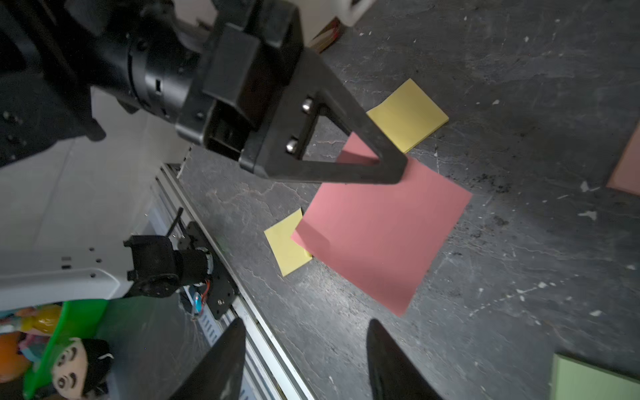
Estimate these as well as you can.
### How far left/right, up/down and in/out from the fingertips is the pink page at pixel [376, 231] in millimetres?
Right by 39 millimetres, up by 14 millimetres, forward by 48 millimetres

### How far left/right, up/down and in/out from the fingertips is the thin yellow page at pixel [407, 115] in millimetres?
Right by 130 millimetres, up by 49 millimetres, forward by 253 millimetres

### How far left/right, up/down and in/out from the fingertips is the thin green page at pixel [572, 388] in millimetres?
Right by 226 millimetres, down by 133 millimetres, forward by 45 millimetres

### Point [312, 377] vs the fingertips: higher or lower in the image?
Lower

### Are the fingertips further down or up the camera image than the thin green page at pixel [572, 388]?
Up

